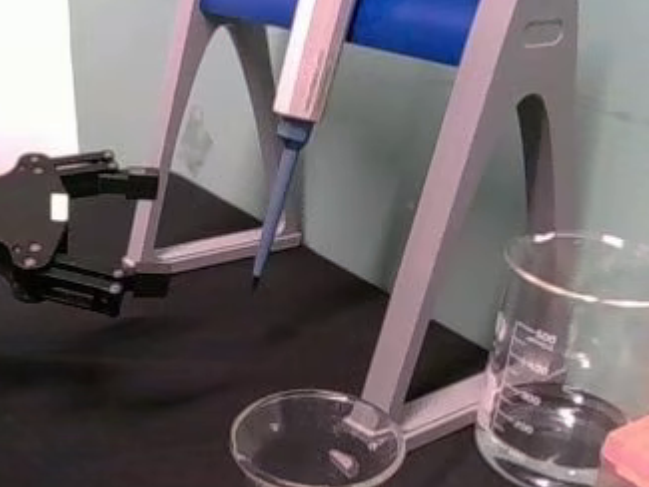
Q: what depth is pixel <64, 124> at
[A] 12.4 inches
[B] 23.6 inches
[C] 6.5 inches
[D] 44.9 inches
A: D
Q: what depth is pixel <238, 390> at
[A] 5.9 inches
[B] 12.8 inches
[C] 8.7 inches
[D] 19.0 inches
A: D
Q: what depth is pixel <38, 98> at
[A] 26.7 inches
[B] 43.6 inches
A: B
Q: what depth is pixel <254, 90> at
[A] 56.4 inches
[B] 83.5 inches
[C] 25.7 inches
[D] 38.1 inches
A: C
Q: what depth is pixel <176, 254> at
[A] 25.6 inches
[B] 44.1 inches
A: A
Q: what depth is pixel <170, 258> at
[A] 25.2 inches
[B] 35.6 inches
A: A
